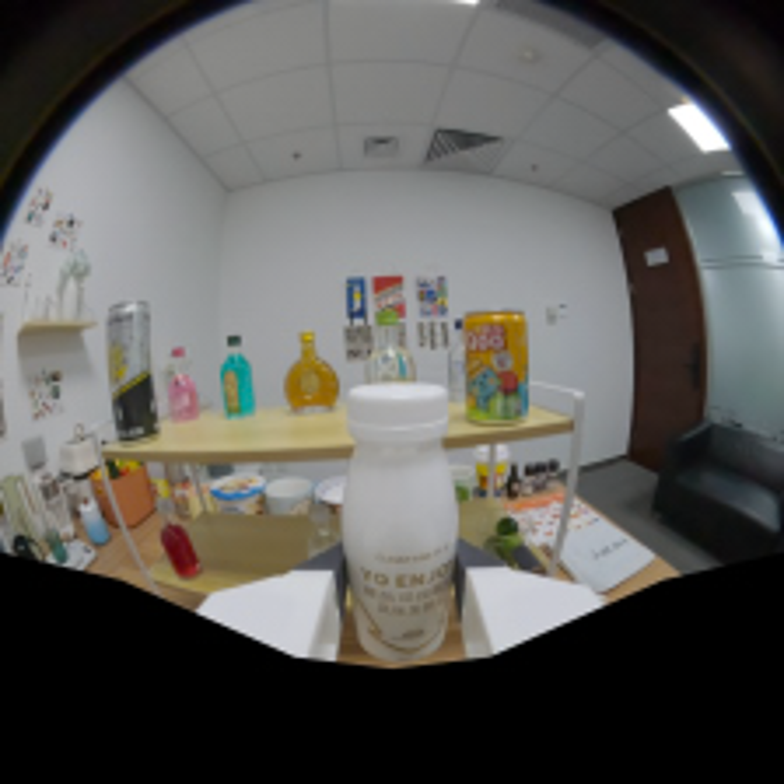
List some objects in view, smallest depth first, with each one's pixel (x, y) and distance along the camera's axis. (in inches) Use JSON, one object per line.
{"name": "yellow drink can", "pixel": [495, 341], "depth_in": 8.8}
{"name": "clear glass bottle", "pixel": [390, 362], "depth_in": 9.2}
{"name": "red liquid bottle", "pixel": [180, 551], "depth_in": 9.5}
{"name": "clear glass bottle", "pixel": [323, 537], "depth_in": 10.2}
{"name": "pink liquid bottle", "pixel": [183, 404], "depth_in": 12.9}
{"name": "teal liquid bottle", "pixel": [239, 400], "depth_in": 13.1}
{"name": "clear glass bottle", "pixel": [309, 386], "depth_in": 13.5}
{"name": "white bowl", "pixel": [288, 495], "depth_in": 27.1}

